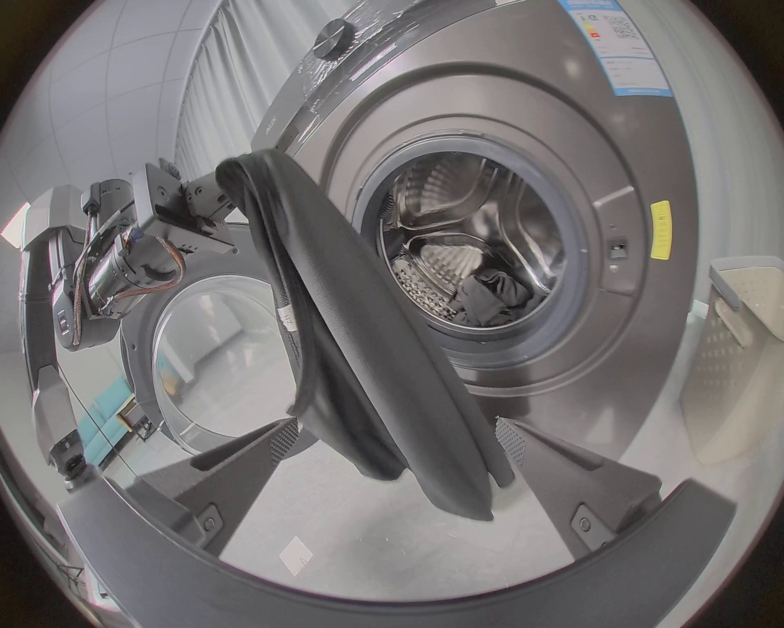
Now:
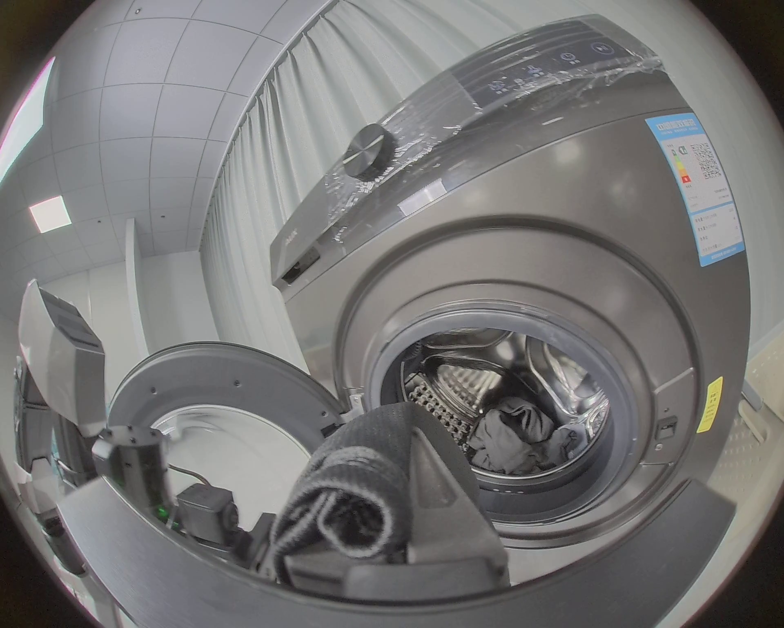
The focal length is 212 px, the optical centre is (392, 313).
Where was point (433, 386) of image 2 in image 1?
[417, 266]
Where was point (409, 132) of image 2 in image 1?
[365, 20]
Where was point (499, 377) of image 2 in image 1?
[478, 254]
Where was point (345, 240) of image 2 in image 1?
[318, 110]
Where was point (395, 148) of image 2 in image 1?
[355, 33]
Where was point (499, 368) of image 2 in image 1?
[475, 241]
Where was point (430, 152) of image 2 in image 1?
[381, 31]
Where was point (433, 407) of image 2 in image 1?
[417, 287]
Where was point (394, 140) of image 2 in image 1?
[354, 28]
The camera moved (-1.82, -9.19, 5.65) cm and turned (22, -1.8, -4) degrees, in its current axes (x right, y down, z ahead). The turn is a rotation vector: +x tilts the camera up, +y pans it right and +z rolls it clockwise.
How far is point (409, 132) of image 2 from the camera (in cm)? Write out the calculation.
Same point in image 1: (365, 20)
Lens distortion: too large to triangulate
Estimated depth ≈ 15.6 cm
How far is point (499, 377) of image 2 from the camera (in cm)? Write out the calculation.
Same point in image 1: (478, 254)
Lens distortion: too large to triangulate
Estimated depth ≈ 46.0 cm
